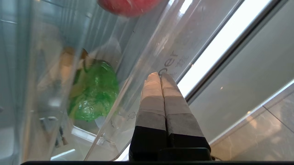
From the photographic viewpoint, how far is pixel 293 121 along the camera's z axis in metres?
0.714
